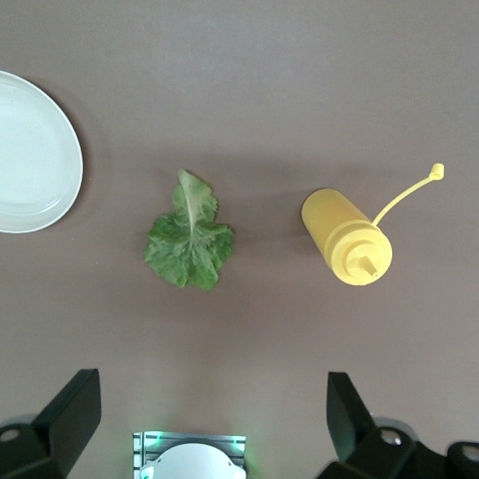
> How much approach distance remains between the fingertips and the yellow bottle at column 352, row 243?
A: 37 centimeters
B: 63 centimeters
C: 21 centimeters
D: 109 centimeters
C
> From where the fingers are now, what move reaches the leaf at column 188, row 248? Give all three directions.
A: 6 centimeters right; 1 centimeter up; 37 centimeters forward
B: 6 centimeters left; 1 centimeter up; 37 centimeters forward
B
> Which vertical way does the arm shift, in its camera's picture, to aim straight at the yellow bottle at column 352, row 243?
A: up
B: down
A
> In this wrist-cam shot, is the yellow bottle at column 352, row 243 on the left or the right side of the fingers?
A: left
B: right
B
